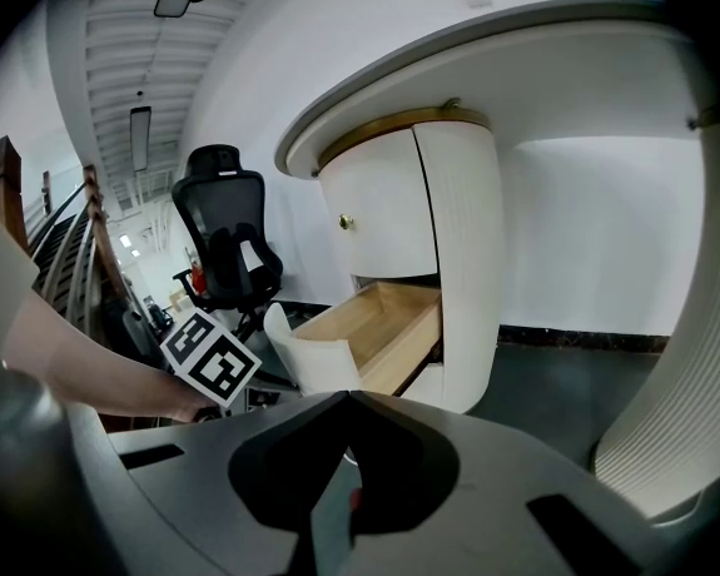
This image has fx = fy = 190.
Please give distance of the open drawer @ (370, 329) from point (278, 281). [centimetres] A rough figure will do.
roughly 75 centimetres

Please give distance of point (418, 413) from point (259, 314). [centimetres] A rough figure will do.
roughly 127 centimetres

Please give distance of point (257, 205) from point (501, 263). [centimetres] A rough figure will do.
roughly 111 centimetres

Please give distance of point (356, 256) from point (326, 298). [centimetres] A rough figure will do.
roughly 89 centimetres

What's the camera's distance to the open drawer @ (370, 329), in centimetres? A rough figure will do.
Approximately 48 centimetres.

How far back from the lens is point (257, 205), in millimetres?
About 919 millimetres.

